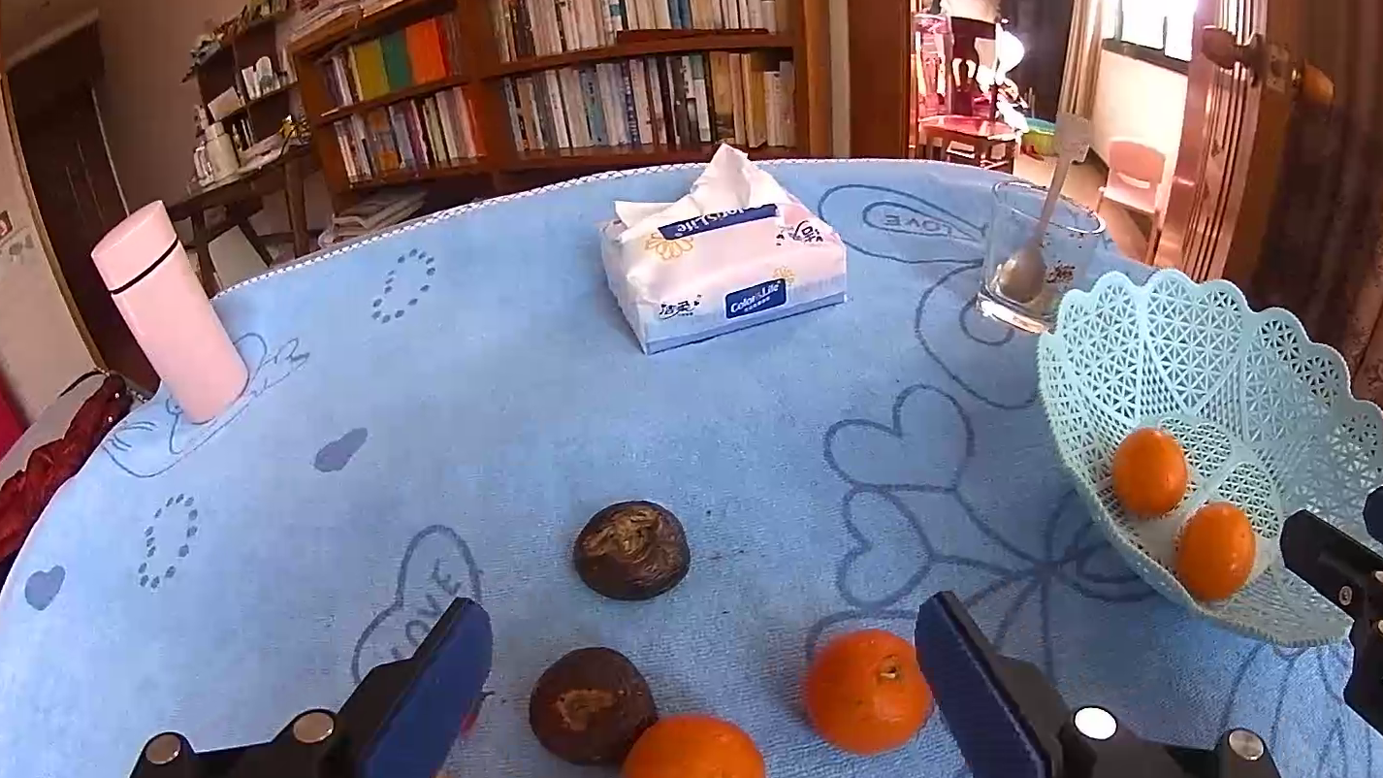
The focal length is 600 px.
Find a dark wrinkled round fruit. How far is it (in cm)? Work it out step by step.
Location: (630, 549)
Edges: (573, 550), (688, 550)
Size in pixels = 688 - 573 = 115 px
True size ≈ 4.2 cm
Depth = focal length · true size / size in pixels = 600 · 4.2 / 115 = 21.9 cm
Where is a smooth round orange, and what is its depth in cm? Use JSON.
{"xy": [695, 772], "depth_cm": 14.1}
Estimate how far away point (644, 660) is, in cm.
19.8
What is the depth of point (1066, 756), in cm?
6.2
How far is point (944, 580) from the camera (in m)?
0.208
